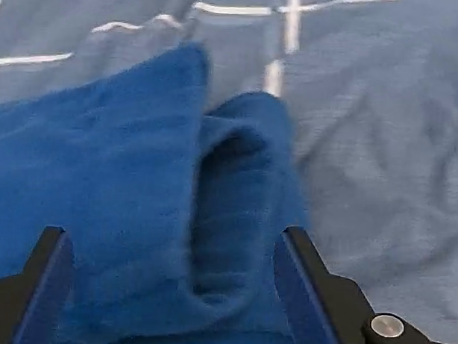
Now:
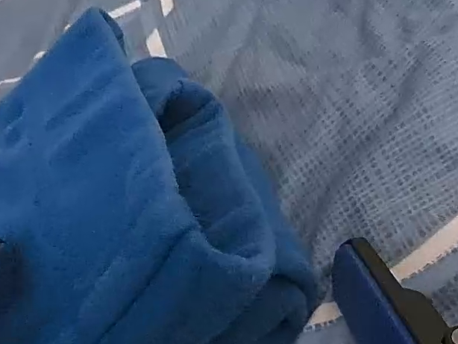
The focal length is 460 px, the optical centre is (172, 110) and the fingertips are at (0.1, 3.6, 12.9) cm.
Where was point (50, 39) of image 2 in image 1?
[176, 2]
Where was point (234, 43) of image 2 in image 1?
[338, 109]
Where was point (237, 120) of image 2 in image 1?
[316, 190]
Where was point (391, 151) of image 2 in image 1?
[413, 288]
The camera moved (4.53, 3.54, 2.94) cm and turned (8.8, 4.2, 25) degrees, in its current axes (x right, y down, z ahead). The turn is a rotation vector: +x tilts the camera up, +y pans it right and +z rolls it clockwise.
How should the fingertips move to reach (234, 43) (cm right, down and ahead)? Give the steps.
Same point in image 1: (338, 109)
Lens distortion: small
Without the rotation = (338, 109) rotated by (-8.8, -4.2, -25) degrees = (301, 115)
Parallax in y = 115 - 43 = 72 px
Pixels from centre = 115 - 110 = 5 px
Depth = (focal length × move down - pixels from centre × move ahead) / parallax = (460 × 3.54 - 5 × 2.94) / 72 = (1628.4 - 14.7) / 72 = 1613.7 / 72 = 22.4 cm
Right of the camera = (x - centre x) × depth / focal length = (234 - 172) × 22.4 / 460 = 3.0 cm
Down from the camera = (y - centre y) × depth / focal length = (43 - 110) × 22.4 / 460 = -3.3 cm
Offset = (right, down, depth) - fingertips = (3.0, -3.3, 22.4) - (0.1, 3.6, 12.9) = (2.9, -6.9, 9.5) cm
Between the fingers? no
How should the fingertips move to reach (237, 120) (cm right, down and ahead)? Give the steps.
Same point in image 1: (316, 190)
Lens distortion: too large to triangulate
Estimated depth ≈ 17.9 cm
Right of the camera = (x - centre x) × depth / focal length = (237 - 172) × 17.9 / 460 = 2.5 cm
Down from the camera = (y - centre y) × depth / focal length = (120 - 110) × 17.9 / 460 = 0.4 cm
Offset = (right, down, depth) - fingertips = (2.5, 0.4, 17.9) - (0.1, 3.6, 12.9) = (2.4, -3.2, 5.0) cm
Between the fingers? no
